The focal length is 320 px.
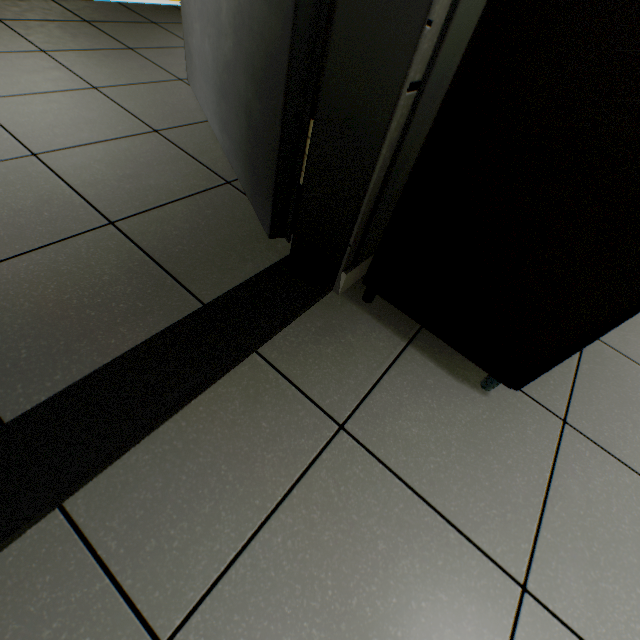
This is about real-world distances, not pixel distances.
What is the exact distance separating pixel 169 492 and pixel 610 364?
1.49 m

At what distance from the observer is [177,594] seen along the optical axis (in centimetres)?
56

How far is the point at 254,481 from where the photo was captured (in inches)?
27.4

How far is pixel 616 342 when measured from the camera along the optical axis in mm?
1267

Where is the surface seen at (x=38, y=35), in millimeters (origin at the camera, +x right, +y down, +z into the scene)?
(-1661, -1678, 1888)

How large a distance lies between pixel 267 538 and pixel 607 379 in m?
1.24

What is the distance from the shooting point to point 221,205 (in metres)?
1.27

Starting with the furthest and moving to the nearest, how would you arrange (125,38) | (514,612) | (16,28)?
(125,38), (16,28), (514,612)

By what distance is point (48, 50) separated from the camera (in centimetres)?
179

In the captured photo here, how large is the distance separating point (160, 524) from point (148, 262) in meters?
0.73

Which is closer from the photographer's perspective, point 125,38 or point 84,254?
point 84,254

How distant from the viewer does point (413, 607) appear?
0.62 meters

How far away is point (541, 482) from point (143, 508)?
95cm

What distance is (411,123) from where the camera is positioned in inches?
28.4

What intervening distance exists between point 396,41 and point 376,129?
0.15 meters

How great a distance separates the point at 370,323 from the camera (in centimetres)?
105

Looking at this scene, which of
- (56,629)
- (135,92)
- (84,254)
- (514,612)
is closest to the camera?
(56,629)

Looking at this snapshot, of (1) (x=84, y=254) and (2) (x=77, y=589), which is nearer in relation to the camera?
(2) (x=77, y=589)

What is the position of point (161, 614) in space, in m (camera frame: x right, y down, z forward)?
(-0.27, 0.50, 0.54)

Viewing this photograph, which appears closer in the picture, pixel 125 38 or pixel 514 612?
pixel 514 612

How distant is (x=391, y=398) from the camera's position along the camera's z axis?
90 cm

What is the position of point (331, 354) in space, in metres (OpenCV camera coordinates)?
(0.03, 0.10, 0.94)

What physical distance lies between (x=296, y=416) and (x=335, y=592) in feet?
1.15
